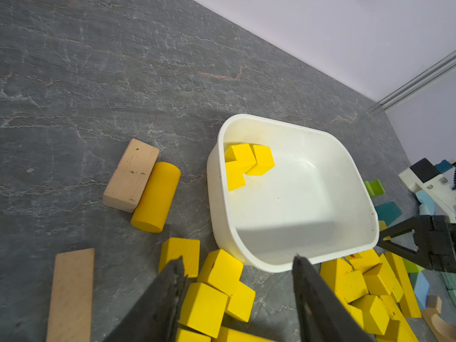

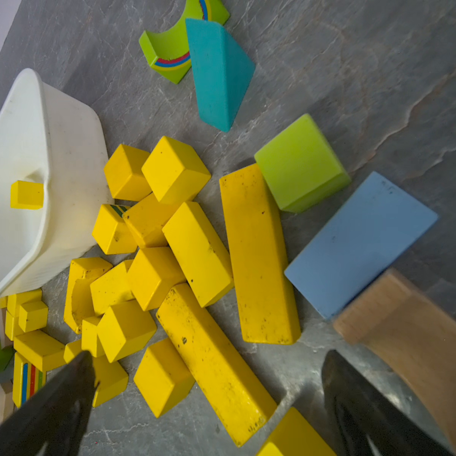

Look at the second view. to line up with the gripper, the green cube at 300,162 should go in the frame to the left.
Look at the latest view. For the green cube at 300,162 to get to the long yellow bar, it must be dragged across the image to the left.
